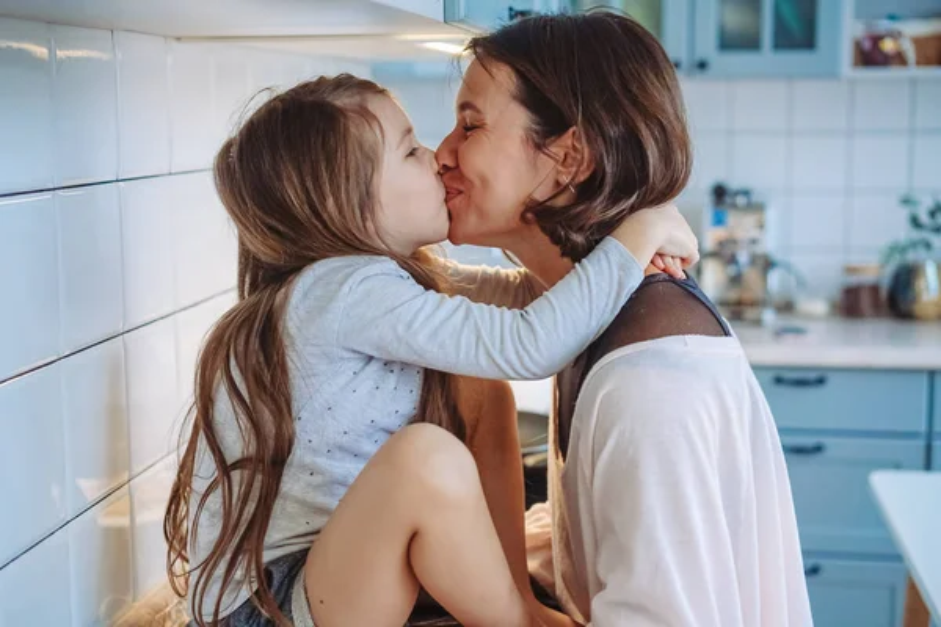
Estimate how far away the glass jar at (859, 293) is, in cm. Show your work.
Endpoints: (861, 263), (861, 317)
Actual size ≈ 14.6 cm
Apparent size = 317 − 263 = 54 px
Focal length ≈ 1260 px
Depth = focal length × actual size / apparent size = 1260 × 14.6 / 54 = 340.7 cm
